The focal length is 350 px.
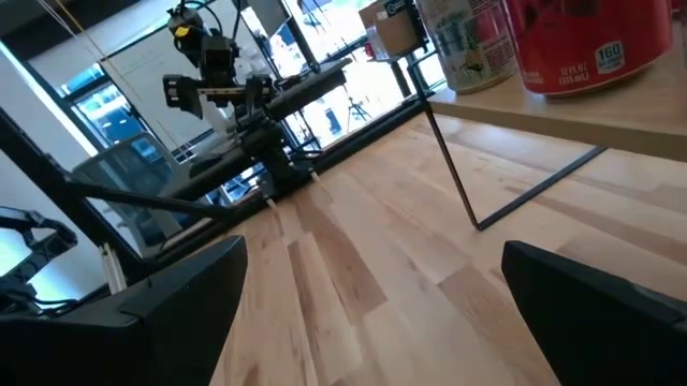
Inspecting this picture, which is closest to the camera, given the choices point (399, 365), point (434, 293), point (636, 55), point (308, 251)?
point (636, 55)

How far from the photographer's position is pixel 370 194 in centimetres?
55.1

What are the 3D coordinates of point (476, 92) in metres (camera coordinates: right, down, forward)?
(0.095, -0.077, 0.263)

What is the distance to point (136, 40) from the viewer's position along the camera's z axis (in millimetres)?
2988

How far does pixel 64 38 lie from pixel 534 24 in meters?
4.063

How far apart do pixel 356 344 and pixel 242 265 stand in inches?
9.56

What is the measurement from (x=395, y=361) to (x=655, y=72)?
0.249 m

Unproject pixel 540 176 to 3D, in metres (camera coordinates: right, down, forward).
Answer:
(0.211, -0.020, 0.384)

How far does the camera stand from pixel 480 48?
248mm

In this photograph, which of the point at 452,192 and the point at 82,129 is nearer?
the point at 452,192

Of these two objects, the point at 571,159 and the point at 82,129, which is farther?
the point at 82,129

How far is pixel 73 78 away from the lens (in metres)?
3.124

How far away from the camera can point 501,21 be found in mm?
245

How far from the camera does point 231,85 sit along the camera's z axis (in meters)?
0.624

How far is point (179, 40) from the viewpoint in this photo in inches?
23.85

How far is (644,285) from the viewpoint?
233 millimetres

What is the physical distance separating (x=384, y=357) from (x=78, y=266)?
335.7 cm

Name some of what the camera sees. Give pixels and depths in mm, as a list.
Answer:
- red can [581, 43]: 163 mm
